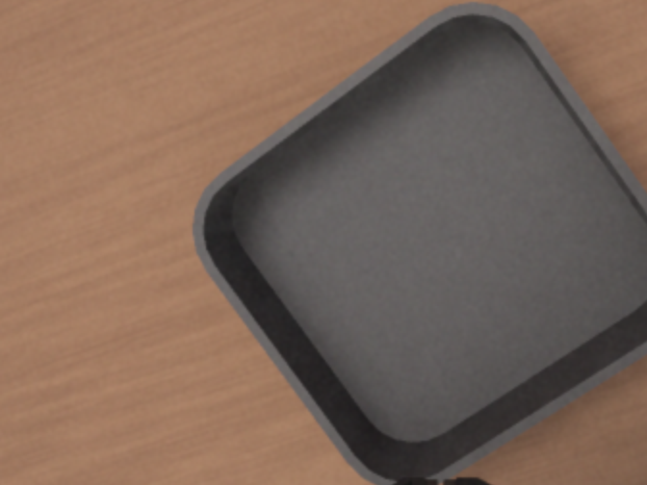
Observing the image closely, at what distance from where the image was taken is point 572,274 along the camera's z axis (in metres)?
0.251

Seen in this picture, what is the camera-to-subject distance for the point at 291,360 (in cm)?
24.5

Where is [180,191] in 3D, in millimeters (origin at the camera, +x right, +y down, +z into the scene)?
(-42, -15, 270)

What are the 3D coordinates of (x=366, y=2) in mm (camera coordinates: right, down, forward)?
(12, -66, 251)

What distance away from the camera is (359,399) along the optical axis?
0.268 m

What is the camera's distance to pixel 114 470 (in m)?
0.288

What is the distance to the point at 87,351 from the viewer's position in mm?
283

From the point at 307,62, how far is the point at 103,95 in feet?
0.200

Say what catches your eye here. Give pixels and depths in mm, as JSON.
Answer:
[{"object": "tray", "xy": [443, 249], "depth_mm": 256}]

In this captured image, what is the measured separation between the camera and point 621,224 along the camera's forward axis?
0.247 metres

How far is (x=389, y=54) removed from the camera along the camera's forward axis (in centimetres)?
22.2

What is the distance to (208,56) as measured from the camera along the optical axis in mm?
261
